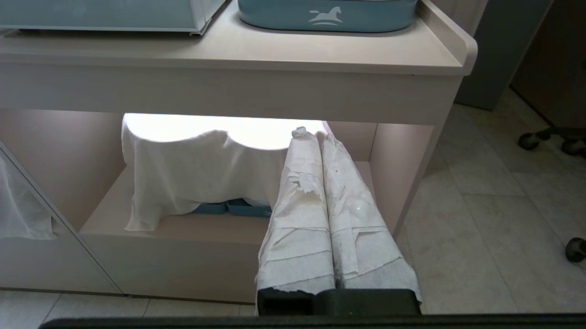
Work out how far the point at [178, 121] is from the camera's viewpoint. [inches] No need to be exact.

about 29 in

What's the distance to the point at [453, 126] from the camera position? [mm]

about 1754 mm

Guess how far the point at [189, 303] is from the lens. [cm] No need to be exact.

about 103 cm

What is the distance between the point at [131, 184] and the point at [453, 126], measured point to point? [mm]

about 1695 mm

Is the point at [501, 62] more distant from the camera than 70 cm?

yep

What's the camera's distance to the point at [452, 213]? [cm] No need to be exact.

about 133 cm

